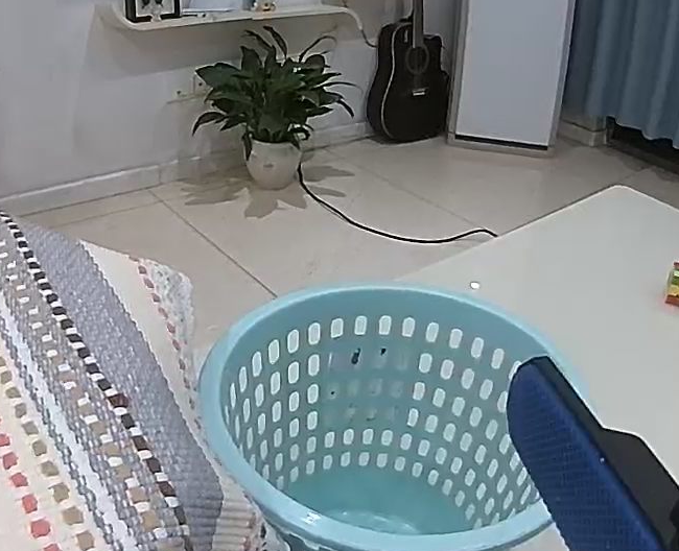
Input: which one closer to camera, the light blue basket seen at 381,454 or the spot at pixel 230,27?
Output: light blue basket seen at 381,454
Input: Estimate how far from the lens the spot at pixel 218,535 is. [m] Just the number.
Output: 0.27
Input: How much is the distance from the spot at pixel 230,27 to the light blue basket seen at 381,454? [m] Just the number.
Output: 1.86
